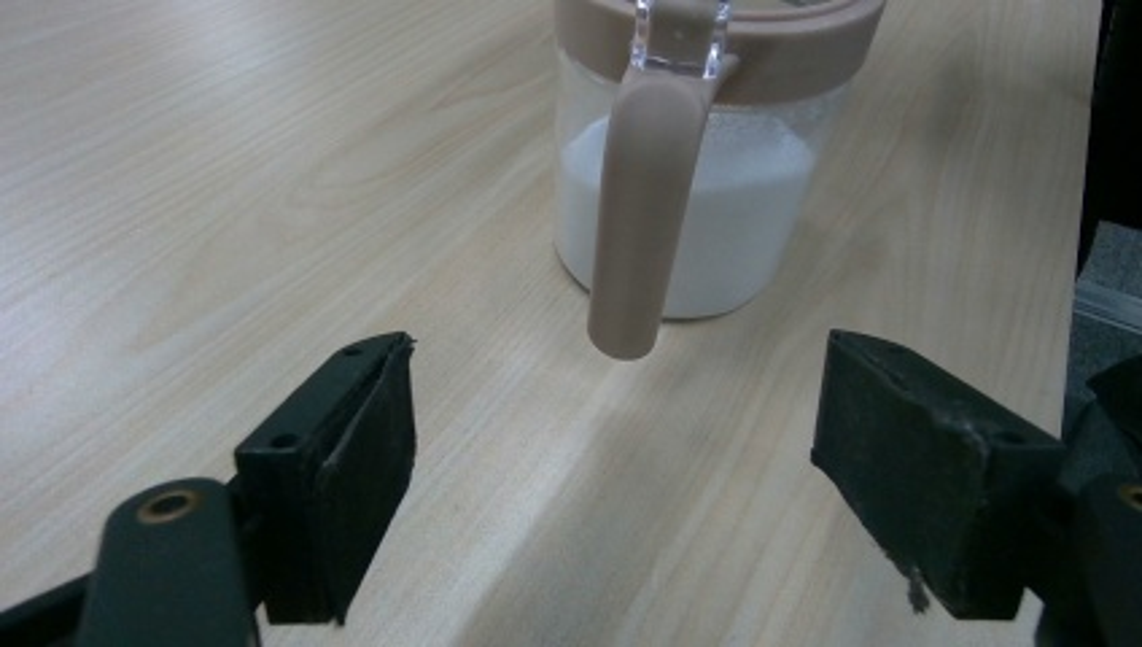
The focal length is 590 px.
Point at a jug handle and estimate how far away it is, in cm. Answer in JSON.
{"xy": [661, 111], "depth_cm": 11.0}
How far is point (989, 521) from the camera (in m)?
0.065
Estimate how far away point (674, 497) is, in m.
0.152
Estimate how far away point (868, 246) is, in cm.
21.8
